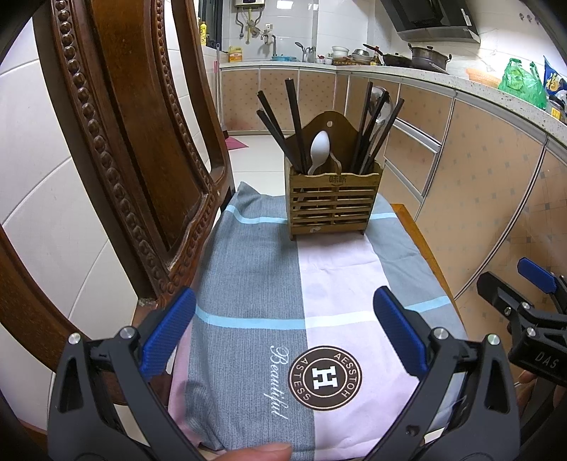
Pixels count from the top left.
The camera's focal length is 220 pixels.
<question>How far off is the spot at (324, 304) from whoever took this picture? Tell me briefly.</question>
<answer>28.0 cm, roughly.</answer>
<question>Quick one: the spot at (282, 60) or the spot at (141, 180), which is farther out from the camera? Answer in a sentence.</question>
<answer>That's the spot at (282, 60).</answer>
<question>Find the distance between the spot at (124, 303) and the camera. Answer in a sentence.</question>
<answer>I'd say 61.2 cm.</answer>
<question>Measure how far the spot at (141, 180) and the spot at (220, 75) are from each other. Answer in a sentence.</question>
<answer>I'd say 187.1 cm.</answer>
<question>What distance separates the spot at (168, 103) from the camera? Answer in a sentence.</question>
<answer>That's 20.2 cm.</answer>
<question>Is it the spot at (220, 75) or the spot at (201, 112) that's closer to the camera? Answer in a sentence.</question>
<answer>That would be the spot at (201, 112).</answer>
